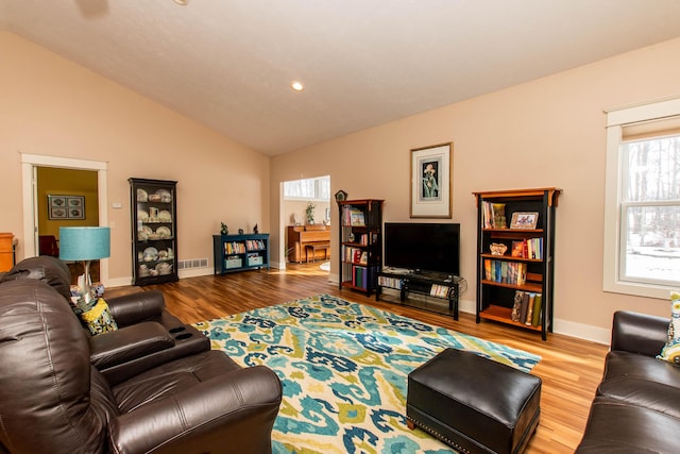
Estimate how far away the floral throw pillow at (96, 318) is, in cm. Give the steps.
Edges: (98, 297), (112, 331)
Physical size ≈ 23.7 cm
Apparent size = sqrt((112 - 98)^2 + (331 - 297)^2) = 37 px
Focal length ≈ 310 px
Distance = focal length * physical size / apparent size = 310 * 23.7 / 37 = 198.6 cm
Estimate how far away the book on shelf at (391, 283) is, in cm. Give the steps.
Edges: (378, 280), (402, 285)
Physical size ≈ 36.3 cm
Apparent size = sqrt((402 - 378)^2 + (285 - 280)^2) = 25 px
Distance = focal length * physical size / apparent size = 310 * 36.3 / 25 = 450.1 cm
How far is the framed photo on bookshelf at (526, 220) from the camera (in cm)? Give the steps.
Edges: (510, 220), (537, 220)
Physical size ≈ 29.6 cm
Apparent size = 537 - 510 = 27 px
Distance = focal length * physical size / apparent size = 310 * 29.6 / 27 = 339.9 cm
